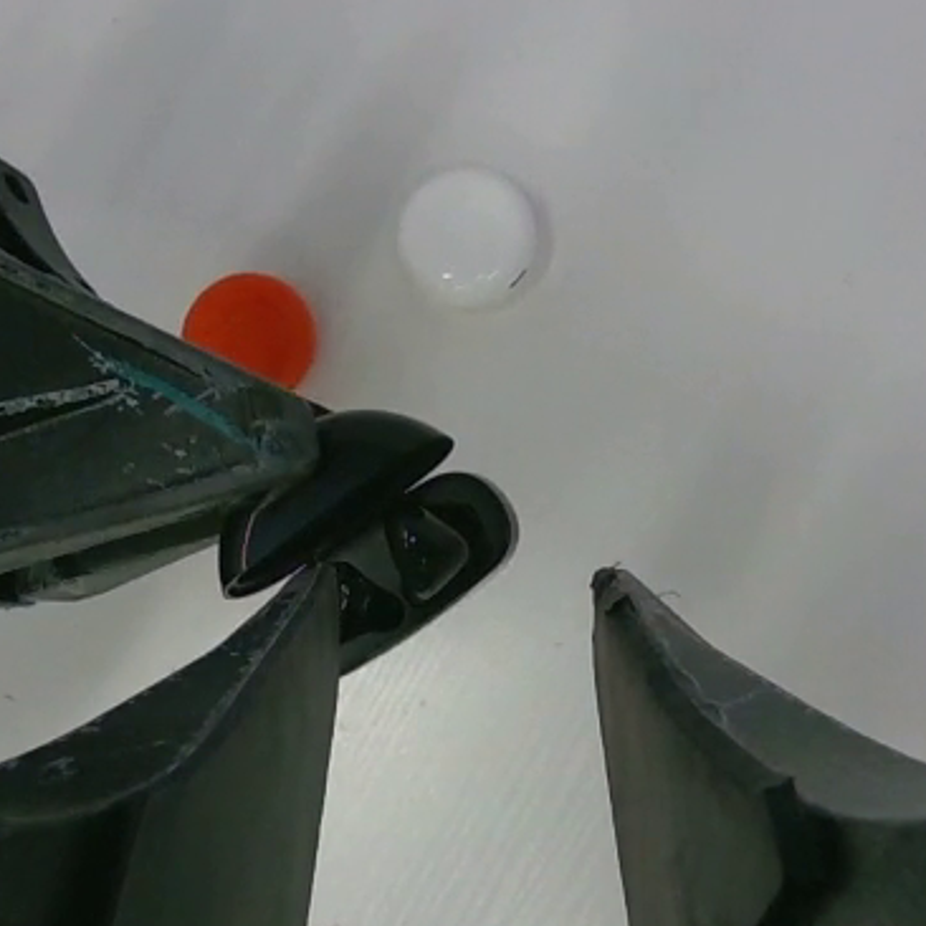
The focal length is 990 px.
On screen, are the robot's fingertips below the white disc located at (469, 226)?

yes

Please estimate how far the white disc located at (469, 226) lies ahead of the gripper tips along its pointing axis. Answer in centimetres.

20 centimetres

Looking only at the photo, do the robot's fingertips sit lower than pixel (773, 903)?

no

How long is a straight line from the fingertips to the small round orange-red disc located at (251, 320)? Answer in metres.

0.23 metres

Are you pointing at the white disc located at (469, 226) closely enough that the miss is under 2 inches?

no

